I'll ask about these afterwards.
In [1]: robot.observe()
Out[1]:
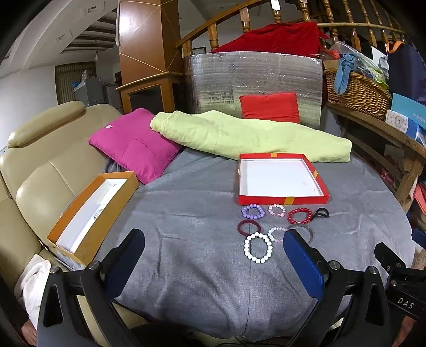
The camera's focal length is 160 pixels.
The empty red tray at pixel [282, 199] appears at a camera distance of 39.9 centimeters.
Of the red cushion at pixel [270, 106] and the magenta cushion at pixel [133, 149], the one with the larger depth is the red cushion.
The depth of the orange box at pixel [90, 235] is 32.3 centimeters.
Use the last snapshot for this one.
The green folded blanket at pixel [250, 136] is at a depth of 64.0 centimeters.
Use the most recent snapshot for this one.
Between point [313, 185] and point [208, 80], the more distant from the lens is point [208, 80].
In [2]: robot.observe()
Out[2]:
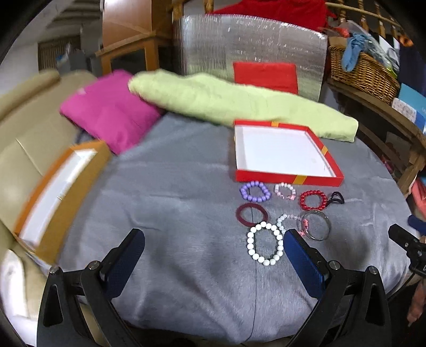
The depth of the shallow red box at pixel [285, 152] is 40.1 centimeters.
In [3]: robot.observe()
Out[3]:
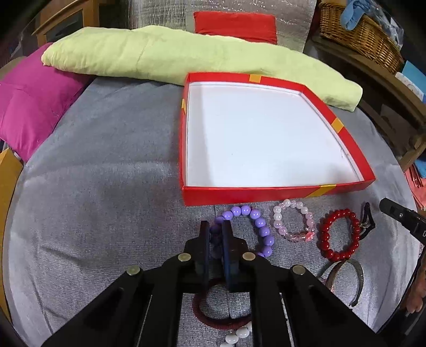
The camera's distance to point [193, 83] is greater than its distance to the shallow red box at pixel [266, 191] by 14.7 centimeters.
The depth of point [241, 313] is 9.5 centimeters.
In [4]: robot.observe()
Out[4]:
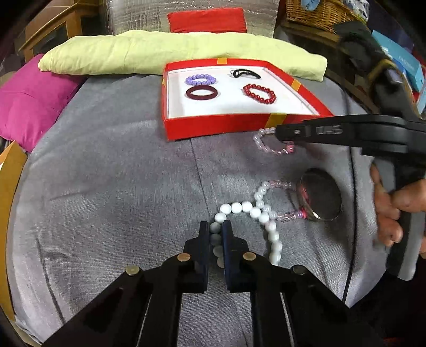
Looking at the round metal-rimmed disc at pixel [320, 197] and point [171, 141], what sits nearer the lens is the round metal-rimmed disc at pixel [320, 197].
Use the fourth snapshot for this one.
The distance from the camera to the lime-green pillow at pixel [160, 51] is 27.0 centimeters.
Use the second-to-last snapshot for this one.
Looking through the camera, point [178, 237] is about 12.8 centimeters away.
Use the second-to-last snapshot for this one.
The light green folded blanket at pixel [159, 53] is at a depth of 22.1 centimeters.
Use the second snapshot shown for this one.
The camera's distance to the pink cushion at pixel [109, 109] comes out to 41.8 centimeters.
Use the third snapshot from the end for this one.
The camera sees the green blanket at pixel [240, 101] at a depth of 49.2 centimeters.
